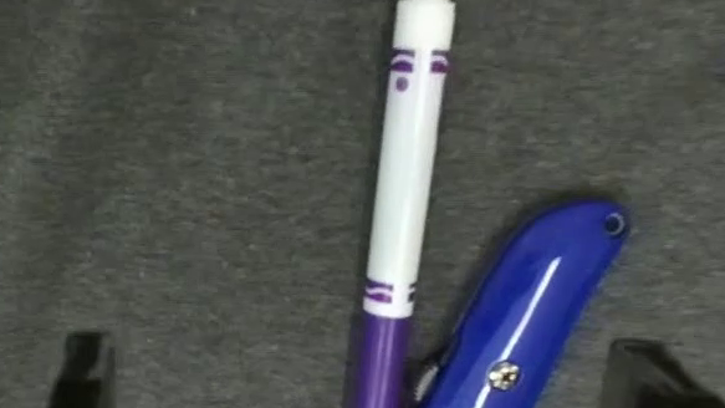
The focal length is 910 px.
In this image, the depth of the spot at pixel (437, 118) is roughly 27.2 centimeters.
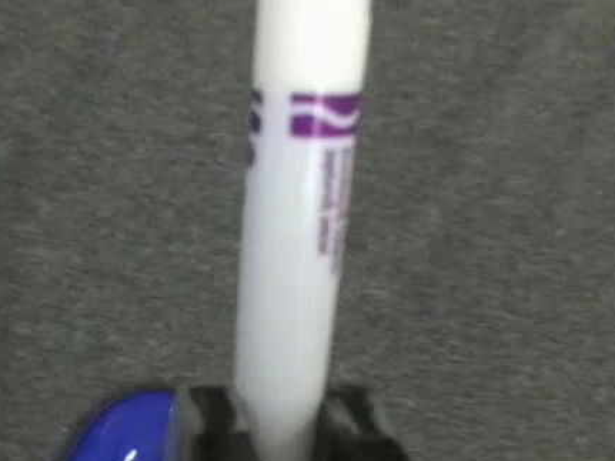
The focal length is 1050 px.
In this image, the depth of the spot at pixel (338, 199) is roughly 15.9 centimeters.
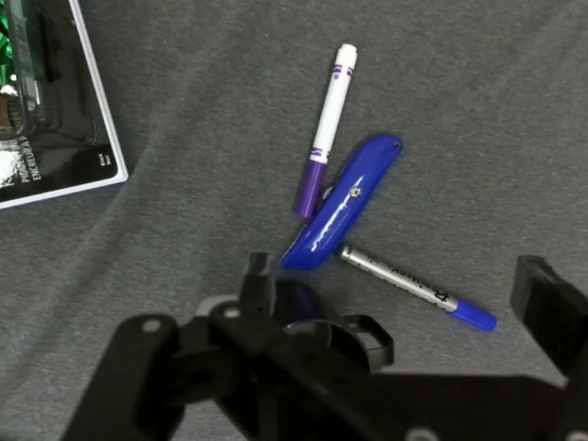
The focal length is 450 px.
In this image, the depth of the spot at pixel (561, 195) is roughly 42.2 centimeters.
